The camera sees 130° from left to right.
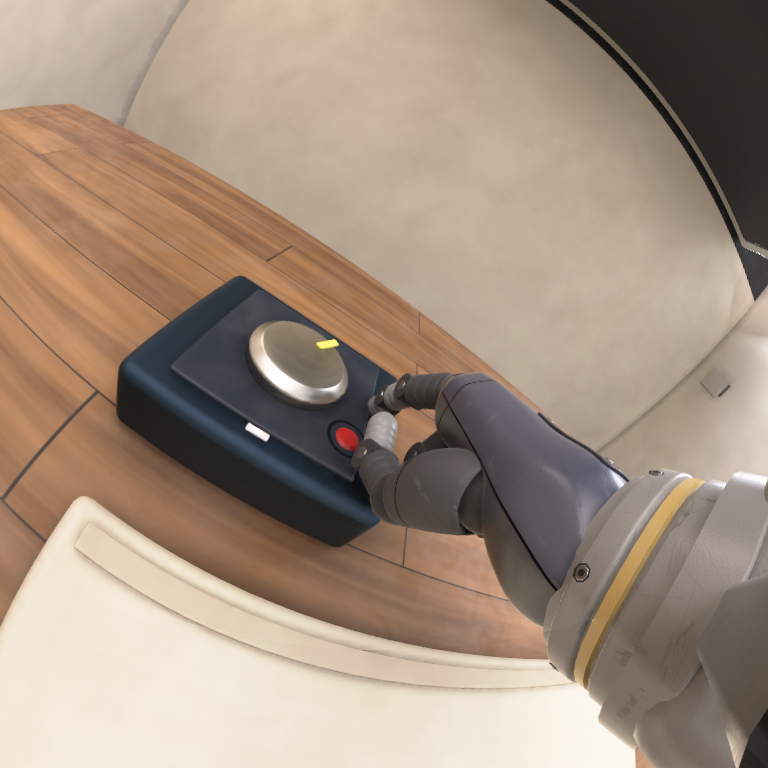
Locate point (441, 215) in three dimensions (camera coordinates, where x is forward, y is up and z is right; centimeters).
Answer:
(148.2, 81.4, 27.8)

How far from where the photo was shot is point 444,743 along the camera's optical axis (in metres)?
0.104

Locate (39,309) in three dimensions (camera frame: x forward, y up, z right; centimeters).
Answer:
(14.4, 5.2, -24.0)

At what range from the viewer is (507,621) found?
0.224m

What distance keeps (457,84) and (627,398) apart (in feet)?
7.078

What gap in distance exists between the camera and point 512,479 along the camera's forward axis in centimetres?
8.0

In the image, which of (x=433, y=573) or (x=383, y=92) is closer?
(x=433, y=573)

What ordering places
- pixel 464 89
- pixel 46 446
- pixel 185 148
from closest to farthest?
pixel 46 446 → pixel 464 89 → pixel 185 148

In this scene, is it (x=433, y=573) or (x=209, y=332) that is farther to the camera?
(x=433, y=573)

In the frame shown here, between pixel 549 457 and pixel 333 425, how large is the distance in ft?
0.426

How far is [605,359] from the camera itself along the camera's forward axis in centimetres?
178.9

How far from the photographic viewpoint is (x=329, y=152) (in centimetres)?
135.0

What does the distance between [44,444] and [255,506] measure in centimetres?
12.7

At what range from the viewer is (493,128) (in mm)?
1198

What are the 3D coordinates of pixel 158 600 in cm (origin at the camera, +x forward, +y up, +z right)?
(9.2, -8.4, -8.7)

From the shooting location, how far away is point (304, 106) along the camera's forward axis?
121.4 cm

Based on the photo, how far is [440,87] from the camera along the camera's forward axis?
1.114m

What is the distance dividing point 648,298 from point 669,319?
0.252 m

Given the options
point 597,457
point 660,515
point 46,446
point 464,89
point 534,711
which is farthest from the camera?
point 464,89

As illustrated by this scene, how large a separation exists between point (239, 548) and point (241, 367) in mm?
98

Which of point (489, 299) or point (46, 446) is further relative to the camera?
point (489, 299)

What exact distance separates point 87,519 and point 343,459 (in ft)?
0.427

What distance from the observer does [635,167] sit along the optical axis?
3.745 ft
